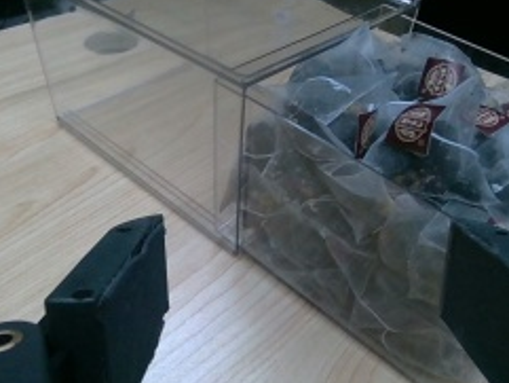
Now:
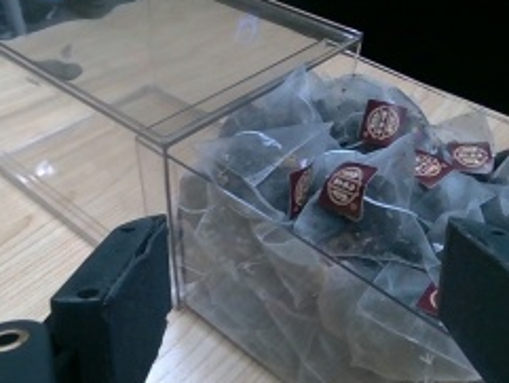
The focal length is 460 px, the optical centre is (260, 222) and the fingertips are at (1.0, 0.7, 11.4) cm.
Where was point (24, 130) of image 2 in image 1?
[88, 91]
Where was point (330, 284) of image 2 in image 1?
[394, 217]
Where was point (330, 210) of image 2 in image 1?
[397, 148]
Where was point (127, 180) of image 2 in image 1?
[186, 138]
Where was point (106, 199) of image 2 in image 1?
[166, 155]
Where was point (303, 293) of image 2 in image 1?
[365, 229]
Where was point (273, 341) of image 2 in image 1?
[330, 281]
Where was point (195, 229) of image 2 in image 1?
[261, 172]
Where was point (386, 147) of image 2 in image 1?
[448, 94]
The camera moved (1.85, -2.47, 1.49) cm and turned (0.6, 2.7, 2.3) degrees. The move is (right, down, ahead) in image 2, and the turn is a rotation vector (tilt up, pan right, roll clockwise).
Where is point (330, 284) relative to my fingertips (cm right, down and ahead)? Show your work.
Same point in image 1: (394, 217)
Lens distortion: small
Corrected for the turn = (394, 217) rotated by (-0.6, -2.7, -2.3) degrees = (371, 217)
Disparity in y = 217 - 284 = -67 px
Pixels from centre = 217 - 222 = -5 px
Depth = (focal length * move down - pixels from centre * move ahead) / disparity = (460 * (-2.47) - (-5) * 1.49) / (-67) = (-1136.2 - (-7.45)) / (-67) = -1128.75 / (-67) = 16.8 cm
Right of the camera = (x - centre x) * depth / focal length = (330 - 260) * 16.8 / 460 = 2.6 cm
Down from the camera = (y - centre y) * depth / focal length = (284 - 222) * 16.8 / 460 = 2.3 cm
Offset = (right, down, depth) - fingertips = (2.6, 2.3, 16.8) - (1.0, 0.7, 11.4) = (1.6, 1.6, 5.4) cm
Is that point where the fingertips would close? no
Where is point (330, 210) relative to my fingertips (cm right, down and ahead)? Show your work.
Same point in image 1: (397, 148)
Lens distortion: small
Corrected for the turn = (397, 148) rotated by (-0.6, -2.7, -2.3) degrees = (371, 149)
Disparity in y = 149 - 210 = -61 px
Pixels from centre = 149 - 222 = -73 px
Depth = (focal length * move down - pixels from centre * move ahead) / disparity = (460 * (-2.47) - (-73) * 1.49) / (-61) = (-1136.2 - (-108.77)) / (-61) = -1027.43 / (-61) = 16.8 cm
Right of the camera = (x - centre x) * depth / focal length = (330 - 260) * 16.8 / 460 = 2.6 cm
Down from the camera = (y - centre y) * depth / focal length = (210 - 222) * 16.8 / 460 = -0.4 cm
Offset = (right, down, depth) - fingertips = (2.6, -0.4, 16.8) - (1.0, 0.7, 11.4) = (1.6, -1.1, 5.4) cm
Is that point where the fingertips would close? no
